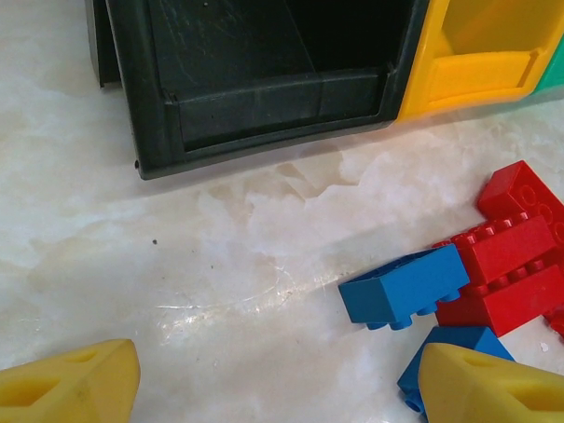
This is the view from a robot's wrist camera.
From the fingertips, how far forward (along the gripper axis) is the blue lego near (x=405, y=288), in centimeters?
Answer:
roughly 5.6 centimeters
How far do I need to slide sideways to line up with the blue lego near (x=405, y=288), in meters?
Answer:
right: 0.052 meters
